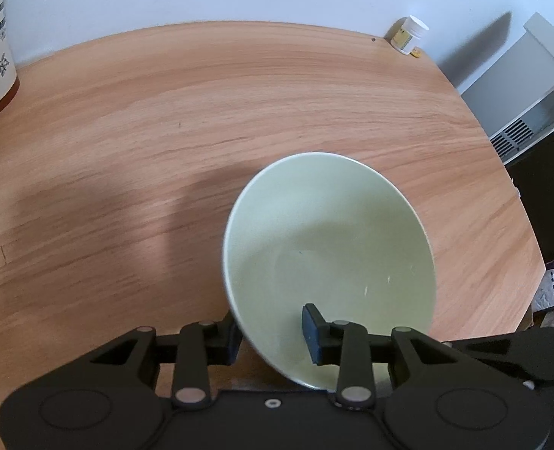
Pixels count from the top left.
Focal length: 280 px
What distance separates the small white jar from the camera? Use centimetres.
Answer: 32 centimetres or so.
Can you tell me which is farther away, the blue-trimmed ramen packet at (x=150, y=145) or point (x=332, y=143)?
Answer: I don't see a blue-trimmed ramen packet.
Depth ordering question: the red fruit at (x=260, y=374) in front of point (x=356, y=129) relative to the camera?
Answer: I don't see any red fruit in this image.
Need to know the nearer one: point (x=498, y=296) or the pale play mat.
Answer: This image doesn't seem to have a pale play mat in it.
